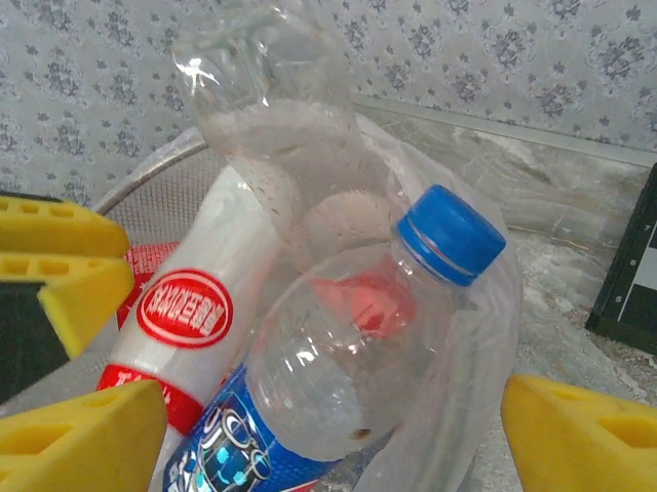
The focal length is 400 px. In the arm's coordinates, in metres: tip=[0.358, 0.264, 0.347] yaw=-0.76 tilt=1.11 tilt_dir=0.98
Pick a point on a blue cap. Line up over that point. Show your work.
Blue cap: at (443, 231)
Spot straight below the gripper: (379, 434)
Offset right in the image ≈ 0.033 m
Offset up in the image ≈ 0.044 m
Image right, in the arm's axes = (cos(yaw), sin(yaw)) = (cos(-0.76), sin(-0.76)) = (0.725, -0.689)
Image up, in the arm's axes = (-sin(yaw), cos(yaw)) = (0.689, 0.725)
Move = offset right × image right + offset up × image up = 0.033 × (0.725, -0.689) + 0.044 × (0.689, 0.725) = (0.054, 0.009) m
Target = tip + move = (0.358, 0.264) + (0.054, 0.009) = (0.412, 0.273) m
Length of the move = √(0.054² + 0.009²) = 0.055 m
Lined up before moving (within 0.02 m)? 0.055 ≥ 0.02, so no
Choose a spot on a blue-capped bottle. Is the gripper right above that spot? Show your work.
Blue-capped bottle: at (332, 374)
Spot straight below the gripper: (379, 434)
Offset right in the image ≈ -0.009 m
Offset up in the image ≈ 0.015 m
Image right, in the arm's axes = (cos(yaw), sin(yaw)) = (cos(-0.76), sin(-0.76)) = (0.725, -0.689)
Image up, in the arm's axes = (-sin(yaw), cos(yaw)) = (0.689, 0.725)
Move = offset right × image right + offset up × image up = -0.009 × (0.725, -0.689) + 0.015 × (0.689, 0.725) = (0.004, 0.017) m
Target = tip + move = (0.358, 0.264) + (0.004, 0.017) = (0.362, 0.281) m
Length of the move = √(0.004² + 0.017²) = 0.017 m
Lined up (within 0.02 m)? 0.017 < 0.02, so yes
